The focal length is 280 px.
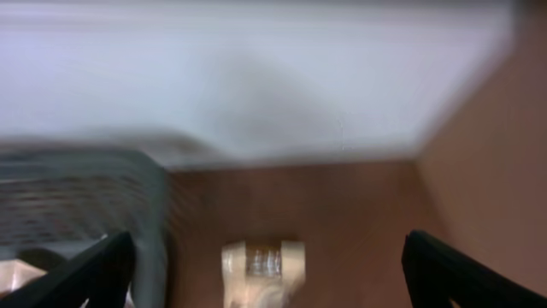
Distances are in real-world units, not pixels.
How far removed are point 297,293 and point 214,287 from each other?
0.498 feet

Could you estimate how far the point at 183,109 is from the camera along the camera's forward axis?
49.7 centimetres

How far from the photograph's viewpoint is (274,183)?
63.1cm

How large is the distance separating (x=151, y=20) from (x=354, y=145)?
52.1cm

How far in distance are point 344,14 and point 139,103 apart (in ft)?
1.15

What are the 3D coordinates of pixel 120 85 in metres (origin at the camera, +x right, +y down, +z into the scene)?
(-0.232, -0.104, 0.425)

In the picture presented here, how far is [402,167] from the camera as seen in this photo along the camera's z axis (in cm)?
67.8

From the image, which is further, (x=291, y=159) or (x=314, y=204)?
(x=291, y=159)

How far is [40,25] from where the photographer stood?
328mm

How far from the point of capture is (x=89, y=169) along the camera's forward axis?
21.96 inches

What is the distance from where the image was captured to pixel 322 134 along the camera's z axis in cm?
63.5

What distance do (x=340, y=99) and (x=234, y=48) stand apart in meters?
0.24

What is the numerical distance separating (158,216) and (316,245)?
0.33 m

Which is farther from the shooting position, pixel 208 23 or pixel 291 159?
pixel 291 159

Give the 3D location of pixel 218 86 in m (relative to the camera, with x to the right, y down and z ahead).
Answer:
(-0.089, -0.112, 0.469)

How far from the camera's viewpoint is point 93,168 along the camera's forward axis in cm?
56.0

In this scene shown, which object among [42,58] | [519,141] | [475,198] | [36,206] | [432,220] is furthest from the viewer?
[432,220]

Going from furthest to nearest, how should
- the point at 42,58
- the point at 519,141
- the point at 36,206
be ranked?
the point at 36,206
the point at 519,141
the point at 42,58

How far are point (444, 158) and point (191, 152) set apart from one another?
0.57 metres

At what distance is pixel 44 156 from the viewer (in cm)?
53.7

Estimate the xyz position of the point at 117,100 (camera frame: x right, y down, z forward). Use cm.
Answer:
(-25.0, -8.5, 44.9)

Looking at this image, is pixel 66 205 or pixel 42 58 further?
pixel 66 205

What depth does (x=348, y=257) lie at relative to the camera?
1.808 ft
